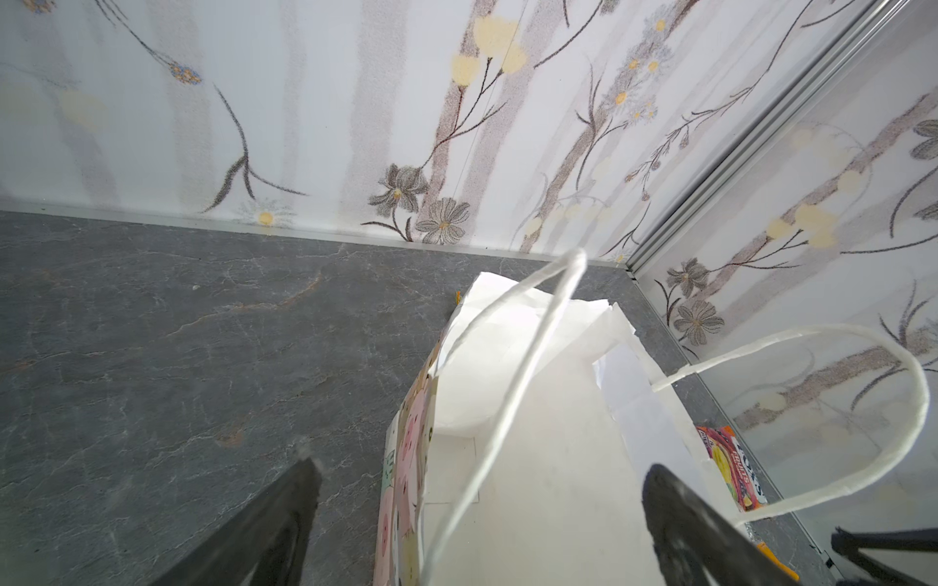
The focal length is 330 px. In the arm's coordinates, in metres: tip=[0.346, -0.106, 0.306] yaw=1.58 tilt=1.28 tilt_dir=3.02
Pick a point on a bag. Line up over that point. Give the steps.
Bag: pixel (568, 521)
Going straight down, the gripper lands: below the image
Offset right in the image ≈ 0.146 m
Offset up in the image ≈ 0.031 m
Image right, in the arm's axes = (cos(yaw), sin(yaw)) = (cos(1.58), sin(1.58)) = (-0.009, 1.000)
Image up, in the arm's axes = (-sin(yaw), cos(yaw)) = (-1.000, -0.009)
Move = offset right × image right + offset up × image up = 0.146 × (-0.009, 1.000) + 0.031 × (-1.000, -0.009) = (-0.032, 0.146) m
New position = tip + move = (0.346, -0.106) + (-0.032, 0.146) = (0.314, 0.040) m
Distance to move = √((-0.032)² + 0.146²) = 0.149 m
Lined up before moving (within 0.02 m)? 0.149 ≥ 0.02, so no
